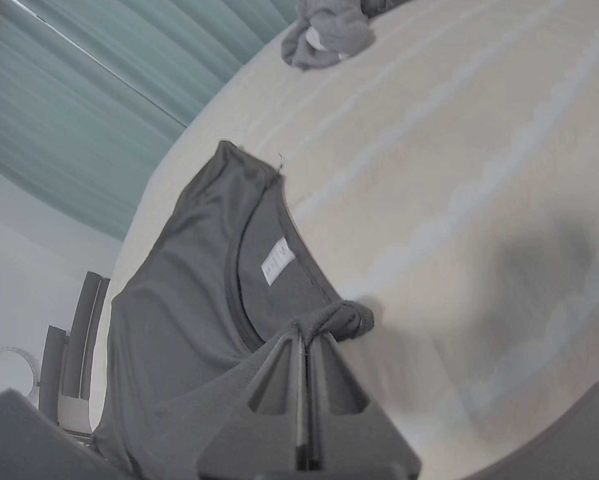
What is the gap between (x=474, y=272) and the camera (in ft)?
0.273

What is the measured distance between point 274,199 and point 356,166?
0.080m

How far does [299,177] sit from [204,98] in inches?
57.62

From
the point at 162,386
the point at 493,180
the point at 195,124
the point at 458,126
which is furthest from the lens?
the point at 195,124

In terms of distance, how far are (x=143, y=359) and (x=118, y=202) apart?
2112mm

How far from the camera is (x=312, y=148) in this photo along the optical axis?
19.3 cm

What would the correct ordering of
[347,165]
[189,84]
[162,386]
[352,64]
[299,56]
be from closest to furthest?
[347,165], [162,386], [352,64], [299,56], [189,84]

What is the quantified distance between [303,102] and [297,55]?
0.125m

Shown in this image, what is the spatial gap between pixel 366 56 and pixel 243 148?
0.711 feet

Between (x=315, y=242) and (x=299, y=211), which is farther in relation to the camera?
(x=299, y=211)

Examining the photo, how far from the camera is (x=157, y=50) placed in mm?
851

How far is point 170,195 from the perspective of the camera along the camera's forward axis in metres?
0.494

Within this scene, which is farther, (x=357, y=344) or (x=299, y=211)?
(x=299, y=211)

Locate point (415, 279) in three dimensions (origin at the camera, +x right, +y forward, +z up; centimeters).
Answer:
(5.9, 10.1, -2.1)

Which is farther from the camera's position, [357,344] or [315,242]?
[315,242]

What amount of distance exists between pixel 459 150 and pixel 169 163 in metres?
0.986

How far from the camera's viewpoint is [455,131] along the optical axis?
4.28 inches

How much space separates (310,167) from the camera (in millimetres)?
184

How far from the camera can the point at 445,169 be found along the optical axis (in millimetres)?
107

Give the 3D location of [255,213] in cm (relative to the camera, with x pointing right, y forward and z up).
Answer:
(-4.3, 20.4, 2.5)

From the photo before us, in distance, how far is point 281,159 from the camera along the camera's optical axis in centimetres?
21.9

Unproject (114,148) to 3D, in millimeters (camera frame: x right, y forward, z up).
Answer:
(-1444, 1236, 678)

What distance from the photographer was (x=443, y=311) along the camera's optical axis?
8.7cm
